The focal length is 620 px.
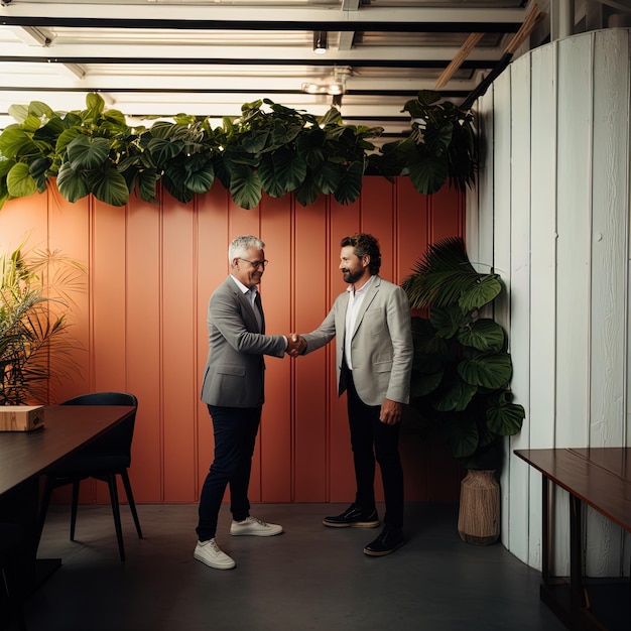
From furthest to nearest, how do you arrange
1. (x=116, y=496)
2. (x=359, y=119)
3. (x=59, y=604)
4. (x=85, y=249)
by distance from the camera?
(x=359, y=119) > (x=85, y=249) > (x=116, y=496) > (x=59, y=604)

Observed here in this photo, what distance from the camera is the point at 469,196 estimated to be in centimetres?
455

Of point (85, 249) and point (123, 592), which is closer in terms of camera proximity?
point (123, 592)

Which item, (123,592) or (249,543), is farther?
(249,543)

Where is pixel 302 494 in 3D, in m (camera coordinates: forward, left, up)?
(4.69, 0.10, -1.35)

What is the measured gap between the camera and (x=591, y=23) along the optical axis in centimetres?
387

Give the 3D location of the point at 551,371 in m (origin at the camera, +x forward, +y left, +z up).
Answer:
(3.39, -1.29, -0.31)

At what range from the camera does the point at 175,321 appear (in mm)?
4703

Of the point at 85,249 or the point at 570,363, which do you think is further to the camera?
the point at 85,249

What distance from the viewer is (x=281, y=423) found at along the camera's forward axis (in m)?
4.68

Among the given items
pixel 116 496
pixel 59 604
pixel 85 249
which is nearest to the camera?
pixel 59 604

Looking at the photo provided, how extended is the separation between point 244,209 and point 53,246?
1.48 metres

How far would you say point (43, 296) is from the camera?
465 centimetres

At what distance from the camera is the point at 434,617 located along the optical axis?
2926 mm

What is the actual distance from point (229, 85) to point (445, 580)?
389 cm

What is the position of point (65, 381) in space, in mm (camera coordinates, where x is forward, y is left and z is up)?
(4699, 1901, -501)

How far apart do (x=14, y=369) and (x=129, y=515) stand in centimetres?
132

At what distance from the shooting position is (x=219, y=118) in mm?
5809

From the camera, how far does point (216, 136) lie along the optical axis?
4.37 meters

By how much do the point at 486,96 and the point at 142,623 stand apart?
365 centimetres

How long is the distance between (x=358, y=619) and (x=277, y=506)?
1.78m

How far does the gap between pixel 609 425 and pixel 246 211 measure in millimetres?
2842

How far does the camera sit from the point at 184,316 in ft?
15.4
